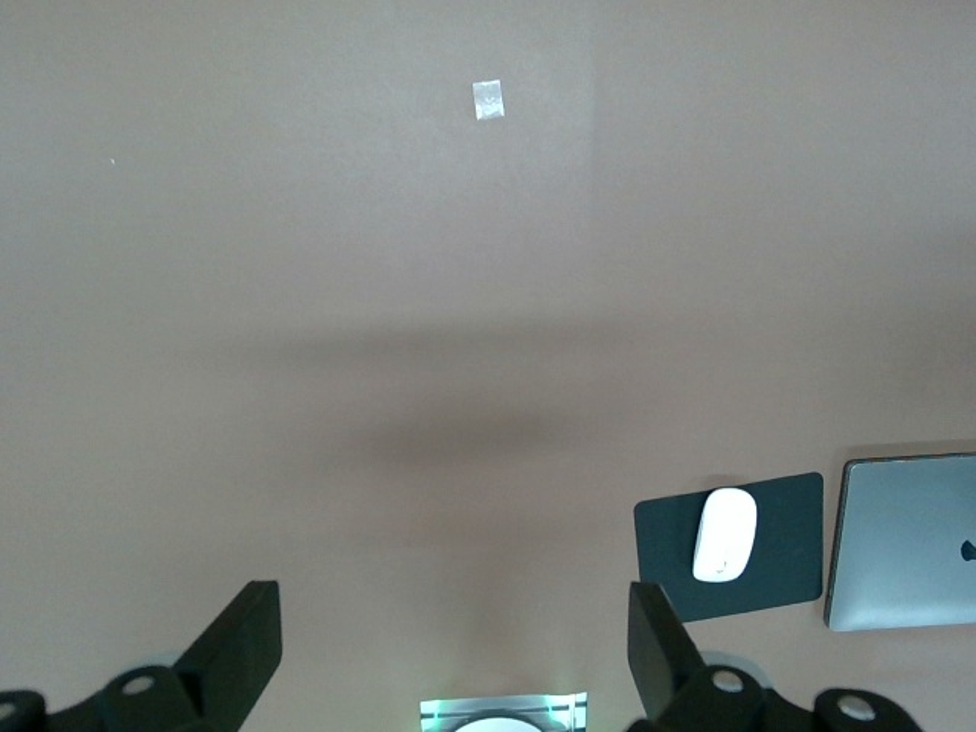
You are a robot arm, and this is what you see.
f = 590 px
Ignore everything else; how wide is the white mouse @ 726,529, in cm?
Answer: 6.0 centimeters.
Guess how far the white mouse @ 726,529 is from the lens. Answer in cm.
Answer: 62.1 centimeters.
